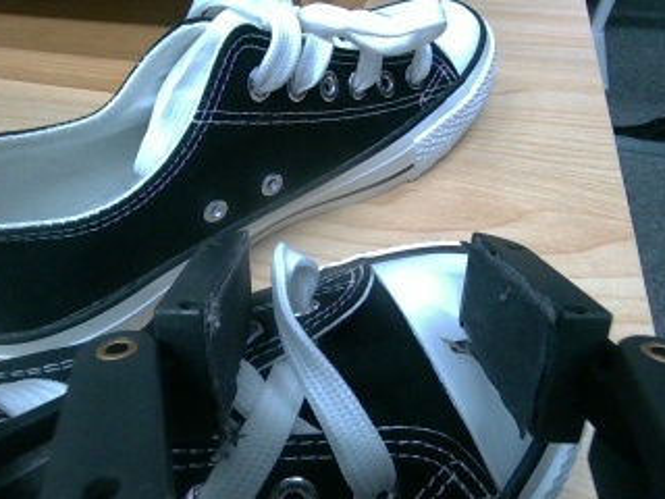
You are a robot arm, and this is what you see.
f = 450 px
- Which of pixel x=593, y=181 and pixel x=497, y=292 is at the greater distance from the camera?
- Farther: pixel x=593, y=181
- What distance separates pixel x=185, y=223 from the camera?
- 0.139 meters from the camera.
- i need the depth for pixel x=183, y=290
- That's 0.076 meters.
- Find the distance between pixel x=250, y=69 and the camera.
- The camera is 0.129 meters from pixel x=250, y=69.
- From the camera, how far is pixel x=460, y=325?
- Roughly 0.102 meters.
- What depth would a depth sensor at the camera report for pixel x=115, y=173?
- About 0.158 meters from the camera.
